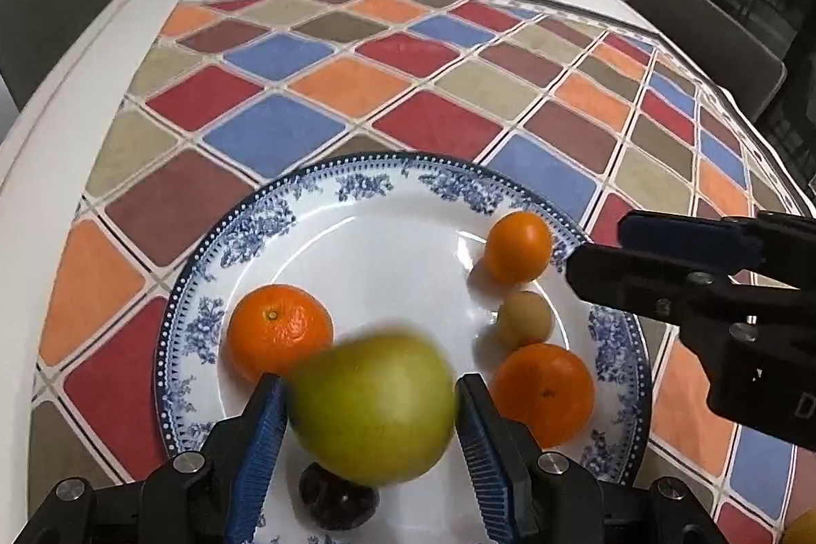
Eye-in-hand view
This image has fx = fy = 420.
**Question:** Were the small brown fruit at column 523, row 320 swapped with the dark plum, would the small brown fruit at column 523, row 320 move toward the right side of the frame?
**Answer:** no

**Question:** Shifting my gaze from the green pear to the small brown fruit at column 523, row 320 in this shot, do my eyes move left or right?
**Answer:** right

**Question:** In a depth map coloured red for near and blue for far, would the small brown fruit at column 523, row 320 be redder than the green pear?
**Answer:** no

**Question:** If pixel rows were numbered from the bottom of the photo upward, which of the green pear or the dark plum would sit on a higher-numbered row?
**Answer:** the green pear

